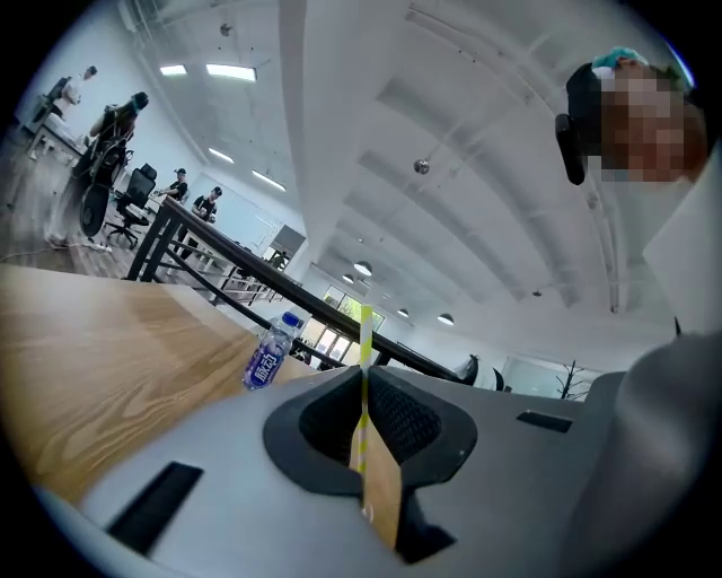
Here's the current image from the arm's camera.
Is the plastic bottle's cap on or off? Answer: The blue cap is on the bottle.
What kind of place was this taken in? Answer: A large, white-walled indoor workspace
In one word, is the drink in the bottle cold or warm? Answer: Unknown
What's the additional depth of the bottle seen at 269,357 compared with the spot at 392,381, in m? Digits only. Answer: 0.26
